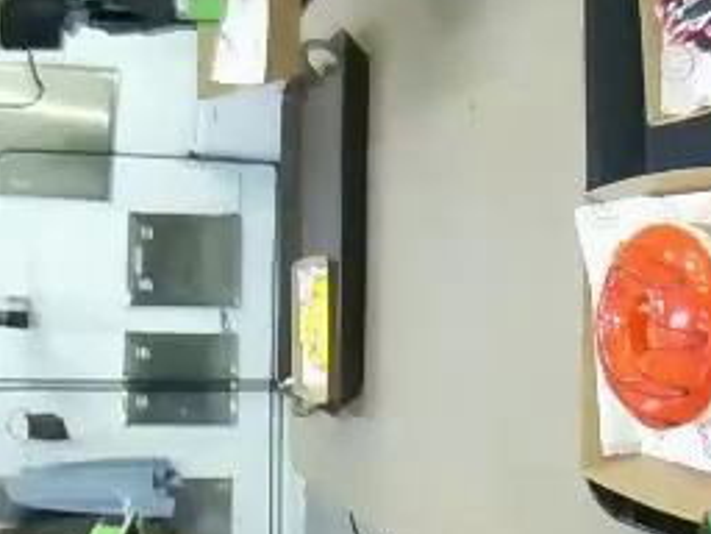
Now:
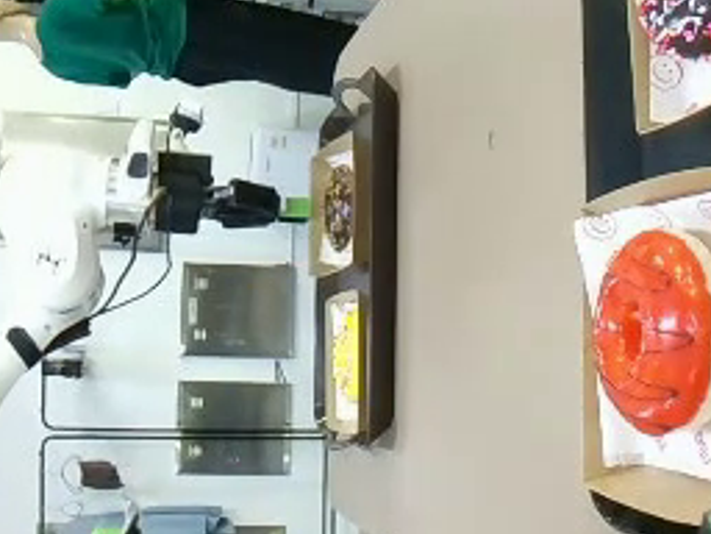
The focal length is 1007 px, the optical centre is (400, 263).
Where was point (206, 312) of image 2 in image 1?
[152, 262]
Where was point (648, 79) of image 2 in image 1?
[659, 69]
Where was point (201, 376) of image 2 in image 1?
[147, 327]
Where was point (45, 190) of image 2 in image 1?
moved
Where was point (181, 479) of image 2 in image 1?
[128, 430]
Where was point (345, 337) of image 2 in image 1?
[314, 304]
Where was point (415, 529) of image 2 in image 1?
[388, 500]
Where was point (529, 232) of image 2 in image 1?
[515, 208]
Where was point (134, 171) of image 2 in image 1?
moved
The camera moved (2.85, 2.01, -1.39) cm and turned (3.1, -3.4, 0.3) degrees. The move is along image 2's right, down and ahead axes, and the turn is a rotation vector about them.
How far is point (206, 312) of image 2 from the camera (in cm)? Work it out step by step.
Same point in image 1: (152, 262)
Lens distortion: small
Without the rotation = (152, 262) rotated by (-3.1, 3.4, -0.3) degrees = (214, 317)
Parallax in x = 214 - 206 = 8 px, too small to triangulate
Estimated depth ~ 451.4 cm
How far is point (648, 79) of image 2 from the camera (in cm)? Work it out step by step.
Same point in image 1: (659, 69)
Lens distortion: too large to triangulate
Estimated depth ~ 44.7 cm
